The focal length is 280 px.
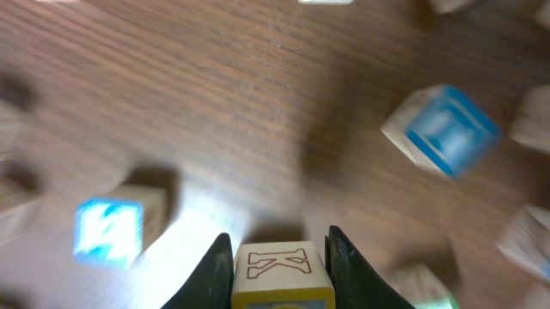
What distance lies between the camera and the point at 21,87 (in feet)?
0.539

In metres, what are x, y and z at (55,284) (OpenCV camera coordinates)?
(-0.140, 0.085, 0.178)

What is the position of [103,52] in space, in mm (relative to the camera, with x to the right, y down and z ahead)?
(-98, -58, 160)

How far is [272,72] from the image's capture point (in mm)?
156

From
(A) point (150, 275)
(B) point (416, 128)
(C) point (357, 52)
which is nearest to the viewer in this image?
(B) point (416, 128)

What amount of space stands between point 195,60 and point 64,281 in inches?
6.46

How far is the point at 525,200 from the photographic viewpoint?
0.514 ft

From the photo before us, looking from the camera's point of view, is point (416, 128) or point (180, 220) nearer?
point (416, 128)

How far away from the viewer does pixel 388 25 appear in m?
0.150

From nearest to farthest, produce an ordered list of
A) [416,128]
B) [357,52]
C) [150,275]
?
[416,128], [357,52], [150,275]

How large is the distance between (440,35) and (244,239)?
0.159m

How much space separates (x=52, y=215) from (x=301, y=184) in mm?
156

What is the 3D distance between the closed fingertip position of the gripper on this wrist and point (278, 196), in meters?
0.070

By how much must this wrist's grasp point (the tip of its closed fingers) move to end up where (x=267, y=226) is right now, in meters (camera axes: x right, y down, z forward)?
(-0.003, 0.009, 0.071)

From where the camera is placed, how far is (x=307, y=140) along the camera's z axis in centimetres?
16.0

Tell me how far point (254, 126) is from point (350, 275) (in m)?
0.109

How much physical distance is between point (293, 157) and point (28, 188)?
0.165 meters

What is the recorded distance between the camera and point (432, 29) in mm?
149

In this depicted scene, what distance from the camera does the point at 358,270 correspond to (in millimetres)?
65

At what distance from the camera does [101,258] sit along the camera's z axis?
14.1 centimetres

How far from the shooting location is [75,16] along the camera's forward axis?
0.158 metres

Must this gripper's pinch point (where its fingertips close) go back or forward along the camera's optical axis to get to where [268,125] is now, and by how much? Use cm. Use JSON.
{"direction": "forward", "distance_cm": 6.5}

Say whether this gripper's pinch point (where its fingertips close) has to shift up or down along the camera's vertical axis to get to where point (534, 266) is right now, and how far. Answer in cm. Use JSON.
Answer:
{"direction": "down", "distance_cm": 2.2}

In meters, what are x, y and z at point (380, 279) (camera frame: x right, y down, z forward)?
(0.024, 0.028, 0.060)

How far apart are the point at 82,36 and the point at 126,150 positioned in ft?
0.230

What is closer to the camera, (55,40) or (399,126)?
(399,126)
